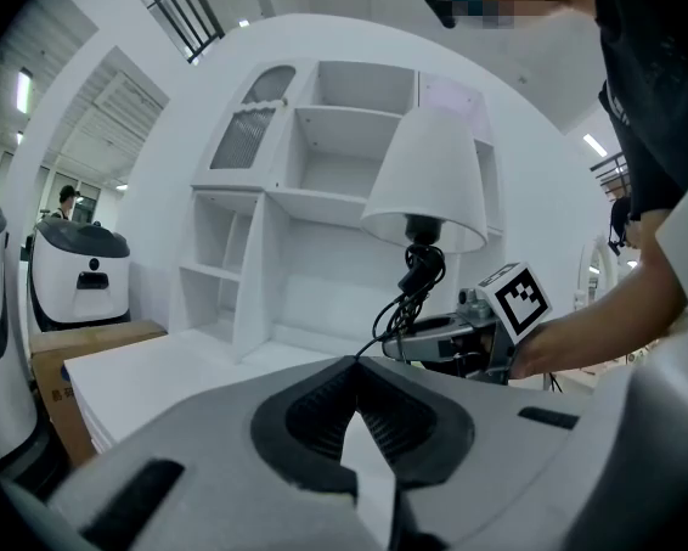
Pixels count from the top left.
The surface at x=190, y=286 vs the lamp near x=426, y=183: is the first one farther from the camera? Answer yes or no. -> yes
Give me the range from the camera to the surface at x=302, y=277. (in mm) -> about 712 millimetres
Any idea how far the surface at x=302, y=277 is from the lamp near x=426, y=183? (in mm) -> about 617 millimetres
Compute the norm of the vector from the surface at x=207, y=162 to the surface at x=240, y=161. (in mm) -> about 138 millimetres
